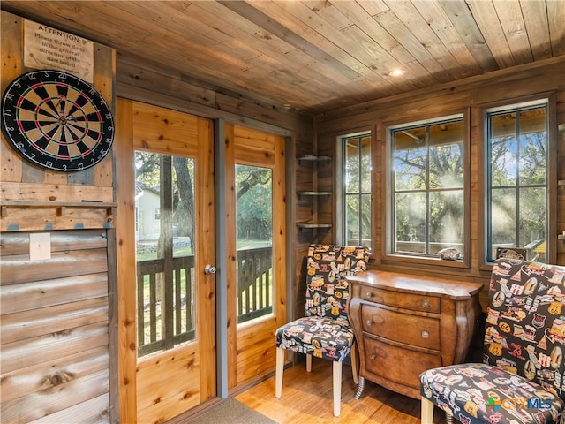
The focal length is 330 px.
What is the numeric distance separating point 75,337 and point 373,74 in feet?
7.93

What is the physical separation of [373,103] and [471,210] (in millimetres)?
1194

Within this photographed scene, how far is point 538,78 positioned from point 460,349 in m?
1.81

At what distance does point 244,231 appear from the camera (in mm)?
2768

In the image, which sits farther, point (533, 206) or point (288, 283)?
point (288, 283)

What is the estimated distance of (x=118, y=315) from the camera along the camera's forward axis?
197 centimetres

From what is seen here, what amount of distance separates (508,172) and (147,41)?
2.49 metres

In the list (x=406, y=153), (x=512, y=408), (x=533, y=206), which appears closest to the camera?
(x=512, y=408)

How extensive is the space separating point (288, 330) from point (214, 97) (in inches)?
72.4

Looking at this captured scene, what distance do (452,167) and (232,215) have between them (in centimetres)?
177

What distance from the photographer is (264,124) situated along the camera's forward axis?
2.82 meters

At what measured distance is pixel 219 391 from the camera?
8.23 ft

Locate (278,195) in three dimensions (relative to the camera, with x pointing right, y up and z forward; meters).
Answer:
(-0.04, 0.15, 3.04)

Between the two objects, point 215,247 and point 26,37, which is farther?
point 215,247

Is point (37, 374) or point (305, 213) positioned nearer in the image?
point (37, 374)

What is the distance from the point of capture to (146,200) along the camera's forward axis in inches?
84.8

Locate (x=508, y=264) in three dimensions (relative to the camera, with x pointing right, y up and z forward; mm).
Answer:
(1401, -326, 2070)

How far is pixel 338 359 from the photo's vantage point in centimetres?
234

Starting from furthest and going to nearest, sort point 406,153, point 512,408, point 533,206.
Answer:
point 406,153, point 533,206, point 512,408

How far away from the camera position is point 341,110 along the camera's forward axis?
3111mm

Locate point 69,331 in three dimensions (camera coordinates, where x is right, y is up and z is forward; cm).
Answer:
(-108, -60, 168)

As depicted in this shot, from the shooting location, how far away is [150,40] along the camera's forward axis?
1794mm

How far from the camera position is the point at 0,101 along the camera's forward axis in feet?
4.81
